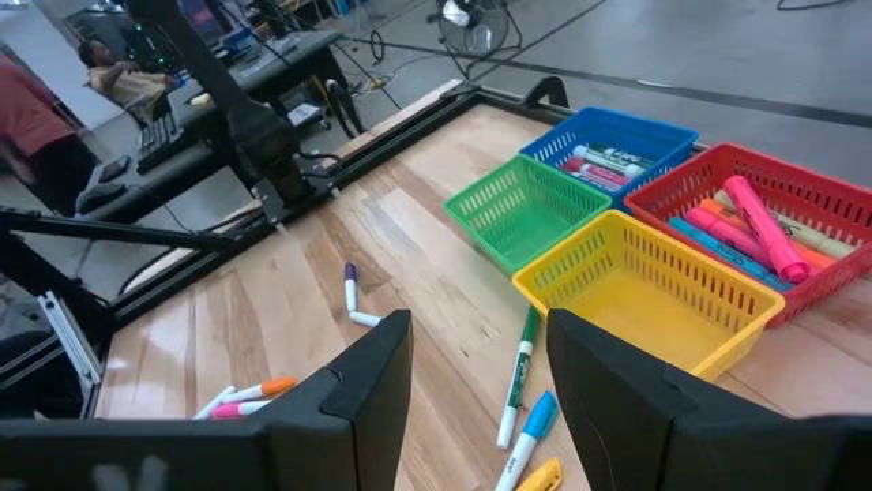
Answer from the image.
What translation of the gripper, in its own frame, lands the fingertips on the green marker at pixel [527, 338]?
67 mm to the right, 150 mm down and 230 mm forward
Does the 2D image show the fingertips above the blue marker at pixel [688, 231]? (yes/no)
no
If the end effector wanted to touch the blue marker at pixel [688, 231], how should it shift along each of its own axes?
208 mm to the right, 65 mm down and 267 mm forward
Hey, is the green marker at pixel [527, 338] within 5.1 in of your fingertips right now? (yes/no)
no
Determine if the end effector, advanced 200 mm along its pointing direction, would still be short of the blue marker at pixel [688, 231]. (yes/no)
yes
